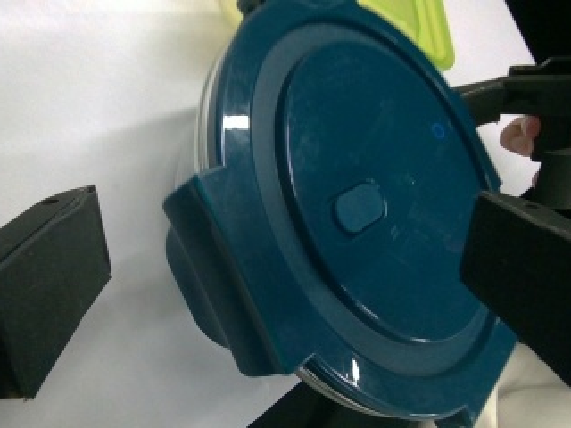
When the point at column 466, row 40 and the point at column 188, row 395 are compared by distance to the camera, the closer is the point at column 188, row 395.
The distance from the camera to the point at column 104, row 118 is 146 mm.
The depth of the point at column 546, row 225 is 76 mm.
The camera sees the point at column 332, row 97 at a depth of 126 mm.
